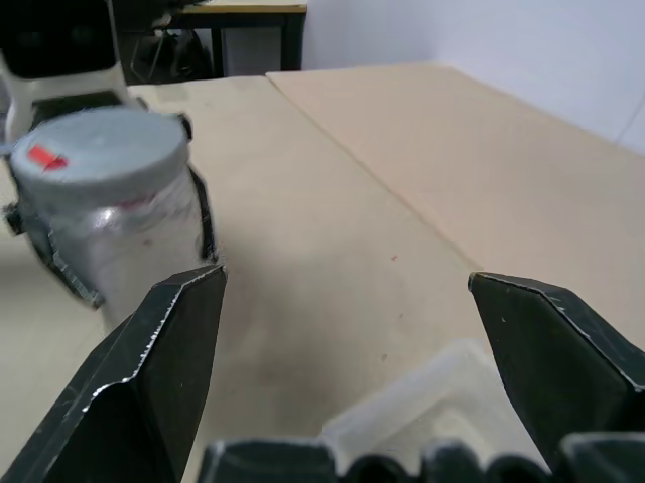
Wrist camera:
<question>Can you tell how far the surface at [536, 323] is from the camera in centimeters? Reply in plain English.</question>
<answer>I'd say 7.6 centimetres.</answer>
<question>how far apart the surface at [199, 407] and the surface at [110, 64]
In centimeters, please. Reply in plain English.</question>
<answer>Roughly 14.0 centimetres.</answer>
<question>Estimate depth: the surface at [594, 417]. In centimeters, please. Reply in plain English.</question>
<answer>The camera is 6.3 centimetres from the surface at [594, 417].</answer>
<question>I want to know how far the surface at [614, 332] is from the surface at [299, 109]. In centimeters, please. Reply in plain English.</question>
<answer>About 59.1 centimetres, straight-line.</answer>
